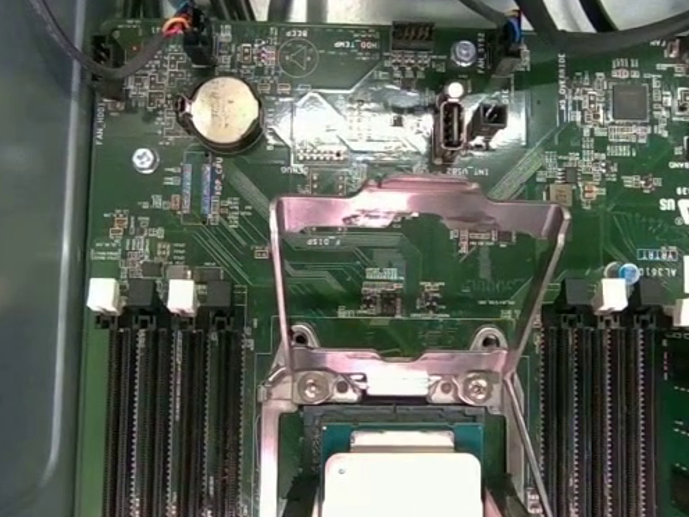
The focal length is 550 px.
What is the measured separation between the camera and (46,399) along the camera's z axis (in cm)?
14.7

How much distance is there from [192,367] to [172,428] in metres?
0.018

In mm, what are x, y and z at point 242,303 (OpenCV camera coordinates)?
(-30, 13, 162)

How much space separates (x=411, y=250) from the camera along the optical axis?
164mm

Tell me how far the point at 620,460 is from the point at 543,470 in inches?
0.87

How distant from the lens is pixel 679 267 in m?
0.163

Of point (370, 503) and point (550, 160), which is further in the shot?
point (550, 160)

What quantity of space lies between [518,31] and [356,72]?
0.048 m

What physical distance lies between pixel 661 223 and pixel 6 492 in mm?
192

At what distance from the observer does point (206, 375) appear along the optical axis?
15.8 centimetres

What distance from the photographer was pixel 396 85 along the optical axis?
0.551 feet

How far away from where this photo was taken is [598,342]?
156 millimetres

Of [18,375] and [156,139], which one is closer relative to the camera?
[18,375]

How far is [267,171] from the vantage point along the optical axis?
166 mm

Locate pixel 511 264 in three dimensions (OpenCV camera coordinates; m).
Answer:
(0.050, 0.002, 0.163)

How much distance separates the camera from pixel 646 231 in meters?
0.164
